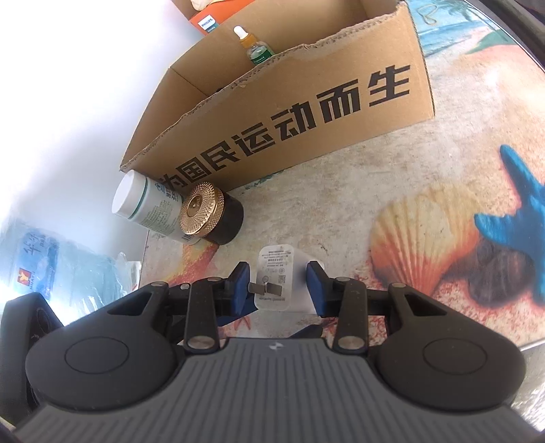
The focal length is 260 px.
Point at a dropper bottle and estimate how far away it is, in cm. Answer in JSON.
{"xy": [253, 44], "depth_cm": 29.3}
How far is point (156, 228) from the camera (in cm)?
26.0
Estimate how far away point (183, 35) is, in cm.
113.6
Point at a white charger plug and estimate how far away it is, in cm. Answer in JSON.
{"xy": [276, 273], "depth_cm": 14.0}
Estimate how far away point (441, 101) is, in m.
0.18
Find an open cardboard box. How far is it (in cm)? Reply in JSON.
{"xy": [306, 102], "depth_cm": 17.5}
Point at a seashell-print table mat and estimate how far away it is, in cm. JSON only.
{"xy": [425, 239], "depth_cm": 15.5}
